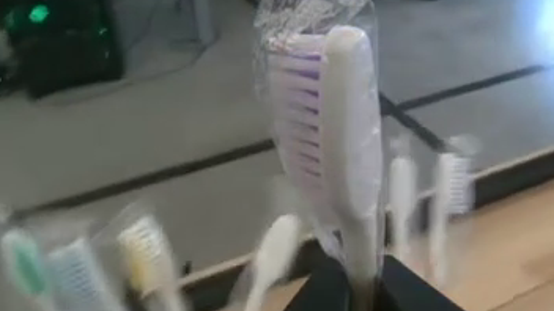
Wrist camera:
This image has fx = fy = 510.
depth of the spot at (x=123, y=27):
3.32 metres.
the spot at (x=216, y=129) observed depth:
2.32 metres.
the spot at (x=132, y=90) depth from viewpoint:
2.68 metres.
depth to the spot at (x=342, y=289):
0.08 metres.
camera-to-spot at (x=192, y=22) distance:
3.30 metres.
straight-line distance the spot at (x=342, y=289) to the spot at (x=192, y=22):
3.37 metres.
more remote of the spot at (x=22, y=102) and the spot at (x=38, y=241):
The spot at (x=22, y=102).
